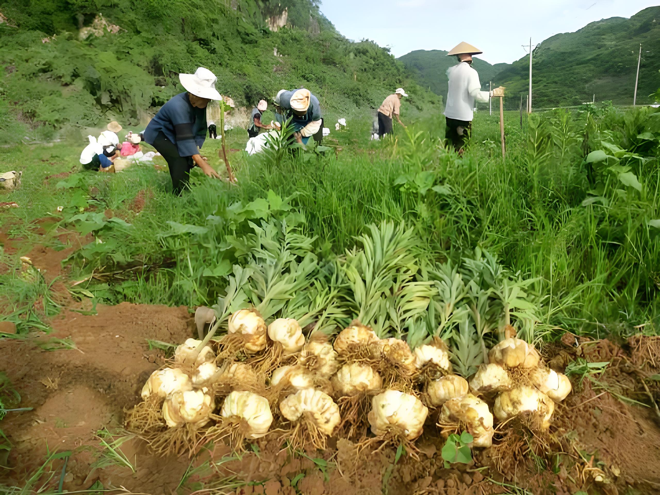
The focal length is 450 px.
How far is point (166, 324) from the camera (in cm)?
218.1
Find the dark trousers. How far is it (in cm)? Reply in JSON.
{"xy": [174, 163], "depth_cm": 431.1}
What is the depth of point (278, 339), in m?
1.890
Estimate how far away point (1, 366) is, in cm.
193.9
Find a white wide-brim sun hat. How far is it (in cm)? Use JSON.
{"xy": [200, 84], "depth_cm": 389.1}
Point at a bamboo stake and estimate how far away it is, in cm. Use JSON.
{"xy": [222, 142], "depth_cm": 366.6}
